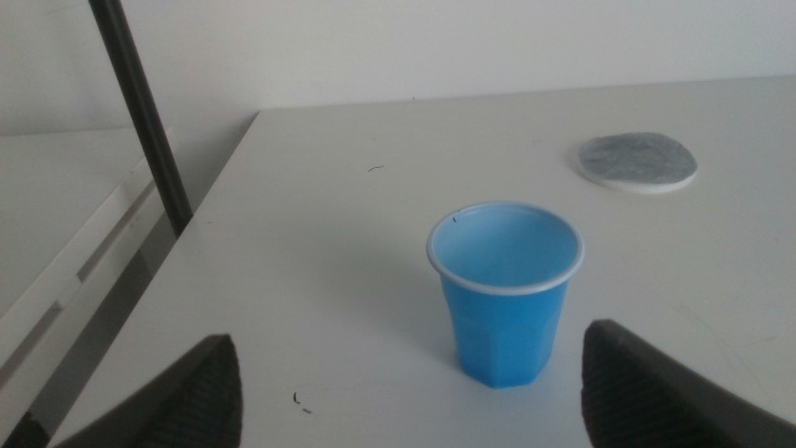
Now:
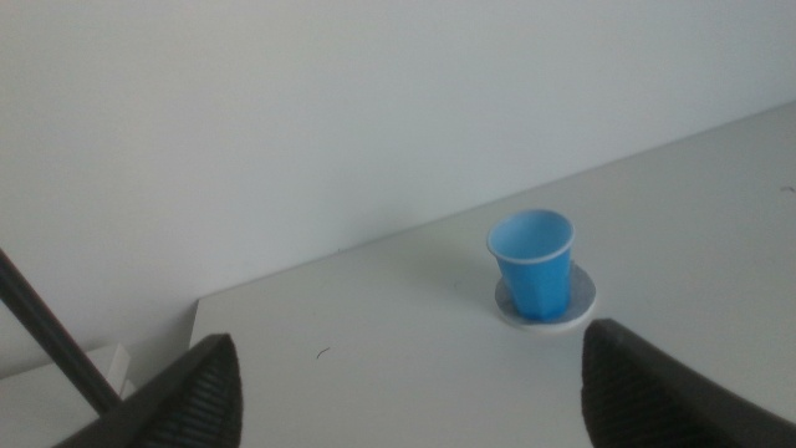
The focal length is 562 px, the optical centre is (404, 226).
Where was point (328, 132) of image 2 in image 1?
out of view
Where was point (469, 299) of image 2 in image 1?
[544, 157]
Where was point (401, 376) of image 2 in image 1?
[453, 201]
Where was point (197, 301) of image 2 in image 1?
[256, 114]
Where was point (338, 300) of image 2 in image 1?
[402, 135]
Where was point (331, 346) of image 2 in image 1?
[385, 167]
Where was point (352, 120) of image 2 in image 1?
out of view
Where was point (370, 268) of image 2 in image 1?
[441, 118]
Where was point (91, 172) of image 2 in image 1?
out of view
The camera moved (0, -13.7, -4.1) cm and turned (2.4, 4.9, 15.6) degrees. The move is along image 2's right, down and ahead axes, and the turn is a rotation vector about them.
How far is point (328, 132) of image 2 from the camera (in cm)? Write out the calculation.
In image 1: out of view, so can't triangulate
Depth ≈ 60.2 cm
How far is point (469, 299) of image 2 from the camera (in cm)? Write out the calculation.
In image 1: (544, 157)
Lens distortion: small
Without the rotation = (544, 157) rotated by (-2.4, -4.9, -15.6) degrees = (474, 154)
Parallax in y = 154 - 299 = -145 px
Pixels from centre = 154 - 226 = -72 px
Depth = (focal length · move down - pixels from centre · move ahead) / parallax = (562 · (-13.7) - (-72) · (-4.1)) / (-145) = (-7699.4 - 295.2) / (-145) = -7994.6 / (-145) = 55.1 cm
